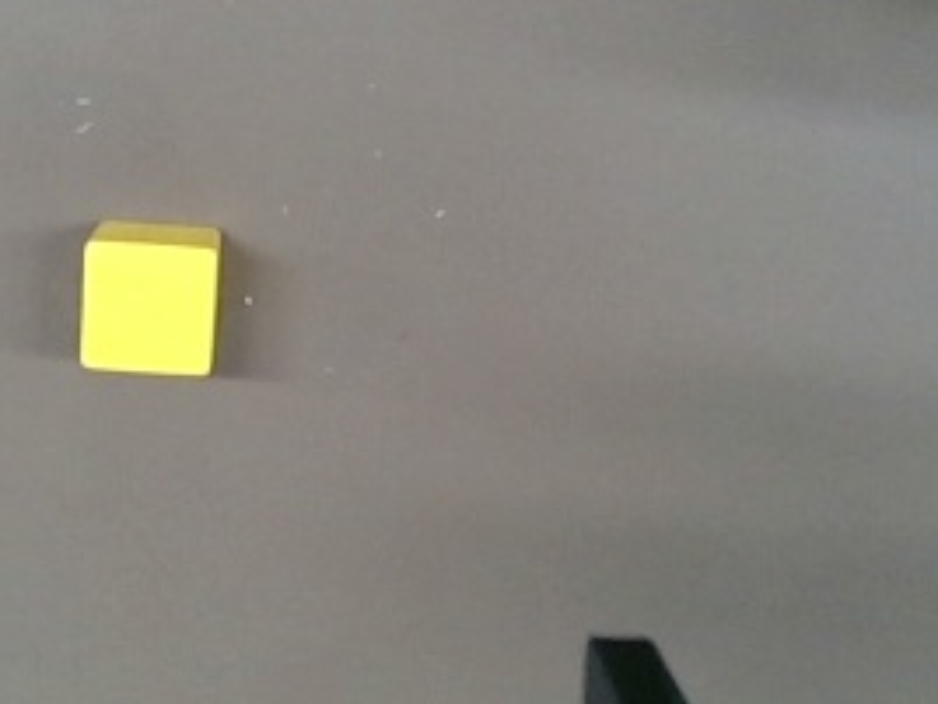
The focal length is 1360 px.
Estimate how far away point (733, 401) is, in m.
0.561
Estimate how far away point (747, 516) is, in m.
0.567
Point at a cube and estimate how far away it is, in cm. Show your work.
Position in the image: (152, 274)
Opposite edges: (145, 373), (155, 227)
Size in pixels = √((155 − 145)² + (373 − 227)²) = 146 px
Physical size ≈ 5.6 cm
Distance = focal length × physical size ÷ size in pixels = 1360 × 5.6 ÷ 146 = 52.2 cm
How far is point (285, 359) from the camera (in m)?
0.560
